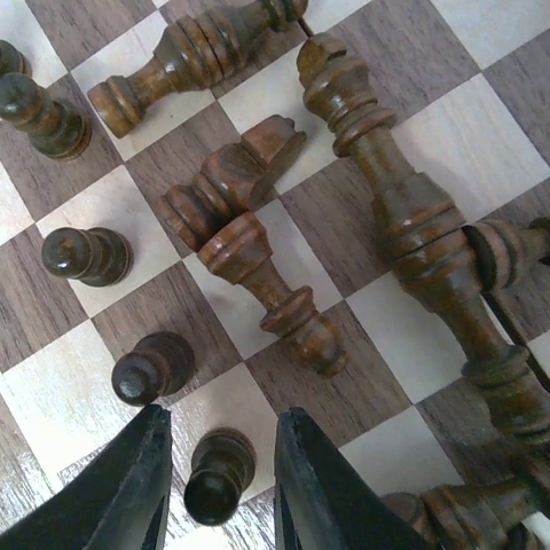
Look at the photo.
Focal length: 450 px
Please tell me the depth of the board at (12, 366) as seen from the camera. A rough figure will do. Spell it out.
twelve centimetres

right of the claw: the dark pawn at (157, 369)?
no

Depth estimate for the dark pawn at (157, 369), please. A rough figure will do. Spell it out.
nine centimetres

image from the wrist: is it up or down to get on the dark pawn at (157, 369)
up

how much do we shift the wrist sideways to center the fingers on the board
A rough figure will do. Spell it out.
six centimetres to the left

